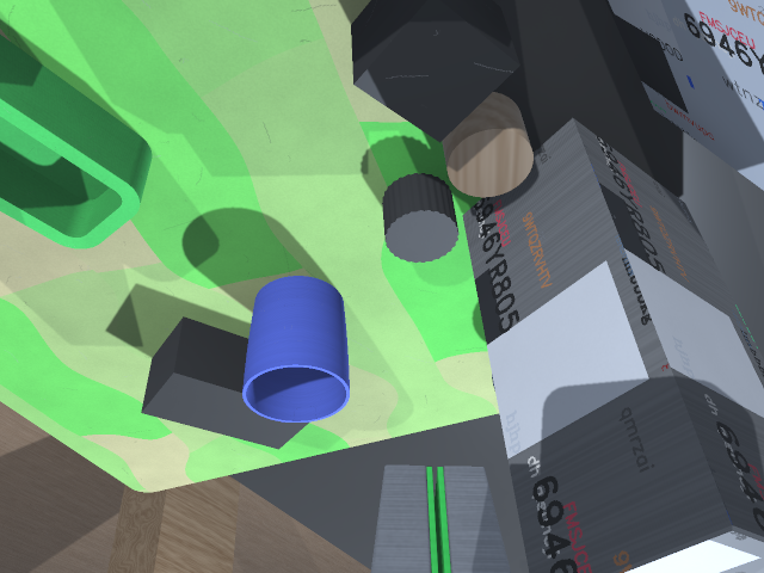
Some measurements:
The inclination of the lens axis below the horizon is 41 deg.
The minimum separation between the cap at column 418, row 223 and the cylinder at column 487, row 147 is 1.2 cm.
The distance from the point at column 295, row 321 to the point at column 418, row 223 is 6.8 cm.
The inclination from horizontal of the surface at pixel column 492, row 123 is 88 deg.
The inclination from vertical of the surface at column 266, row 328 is 2 deg.
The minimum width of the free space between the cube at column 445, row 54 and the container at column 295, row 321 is 10.4 cm.
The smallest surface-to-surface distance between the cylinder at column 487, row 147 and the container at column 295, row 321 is 8.3 cm.
